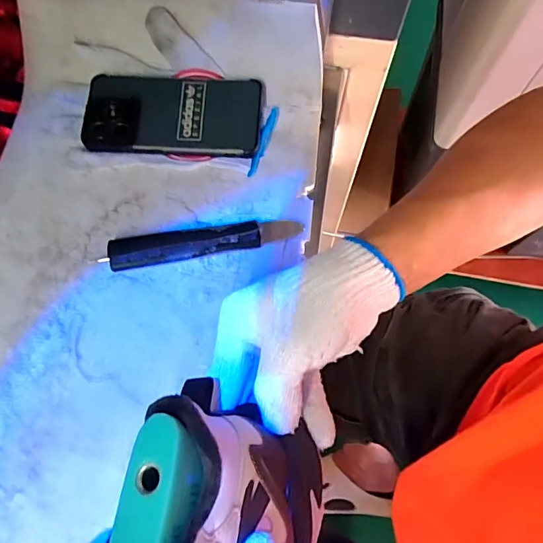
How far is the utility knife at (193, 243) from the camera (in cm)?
40.4
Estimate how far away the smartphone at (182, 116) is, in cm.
43.4
